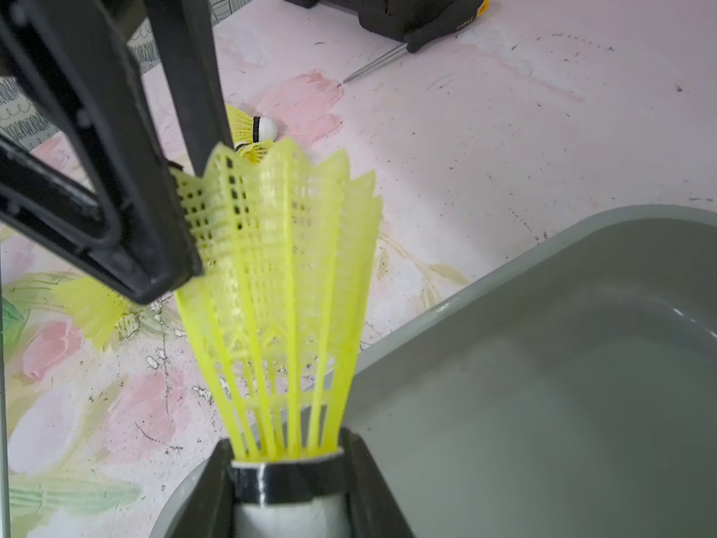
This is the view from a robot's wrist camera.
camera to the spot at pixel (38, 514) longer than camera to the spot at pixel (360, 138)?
no
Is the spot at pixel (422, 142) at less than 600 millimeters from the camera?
yes
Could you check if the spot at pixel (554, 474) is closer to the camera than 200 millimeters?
no
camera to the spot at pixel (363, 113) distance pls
Roughly 383 millimeters from the viewpoint.
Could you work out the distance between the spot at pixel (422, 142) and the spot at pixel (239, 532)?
The distance is about 331 millimeters.
